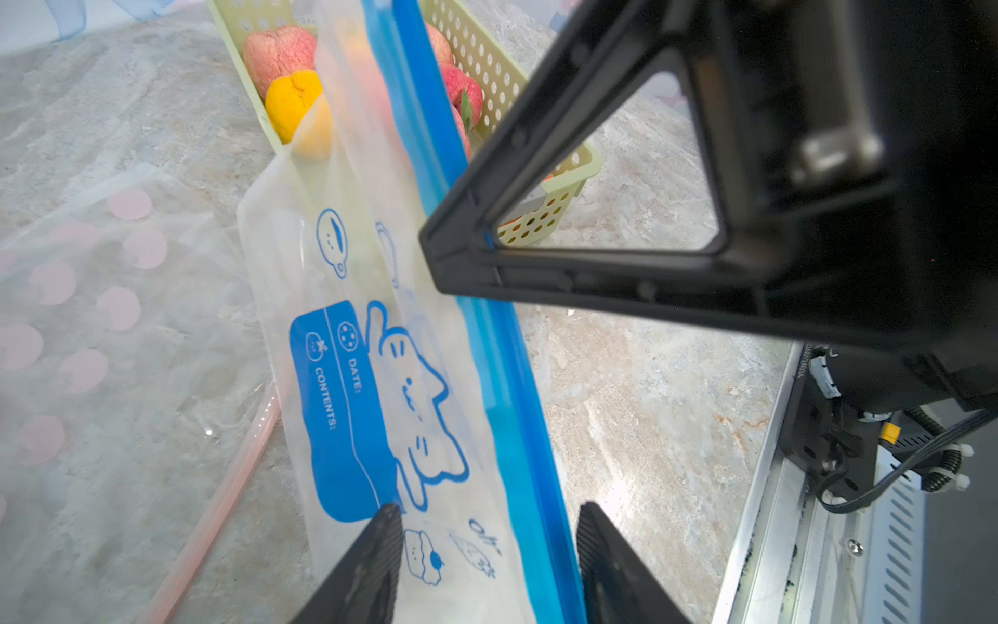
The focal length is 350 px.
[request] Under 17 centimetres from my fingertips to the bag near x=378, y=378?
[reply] Yes
